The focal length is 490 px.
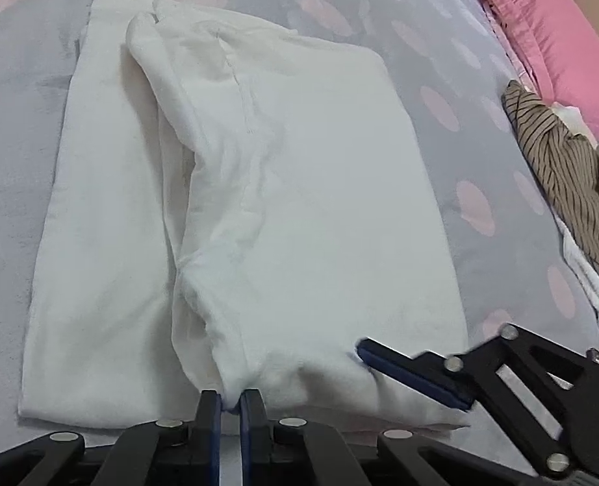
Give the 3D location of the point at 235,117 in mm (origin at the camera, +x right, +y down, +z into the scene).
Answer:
(-38, -78, 293)

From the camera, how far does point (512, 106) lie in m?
0.732

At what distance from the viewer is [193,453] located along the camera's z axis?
0.316 feet

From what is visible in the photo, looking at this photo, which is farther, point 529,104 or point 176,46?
point 529,104

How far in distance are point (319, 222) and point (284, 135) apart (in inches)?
2.69

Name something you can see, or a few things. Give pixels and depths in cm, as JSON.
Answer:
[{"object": "white garment", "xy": [295, 191], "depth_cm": 29.7}]

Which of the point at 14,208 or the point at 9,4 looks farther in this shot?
the point at 9,4

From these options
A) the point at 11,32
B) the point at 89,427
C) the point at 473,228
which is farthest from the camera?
the point at 473,228

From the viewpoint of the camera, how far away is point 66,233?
0.732 feet

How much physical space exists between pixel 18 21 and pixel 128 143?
0.132 metres

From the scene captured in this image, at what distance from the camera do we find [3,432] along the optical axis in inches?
6.67

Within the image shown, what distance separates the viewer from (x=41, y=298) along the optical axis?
0.205 meters

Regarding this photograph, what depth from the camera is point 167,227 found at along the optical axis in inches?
9.91

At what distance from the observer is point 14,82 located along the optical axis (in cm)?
24.7

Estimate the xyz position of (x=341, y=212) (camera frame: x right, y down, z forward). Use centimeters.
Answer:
(2.7, -2.0, 31.0)

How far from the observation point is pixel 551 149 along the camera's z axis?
0.701 meters

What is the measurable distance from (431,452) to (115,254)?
0.187 metres

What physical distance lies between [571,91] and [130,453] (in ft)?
3.765
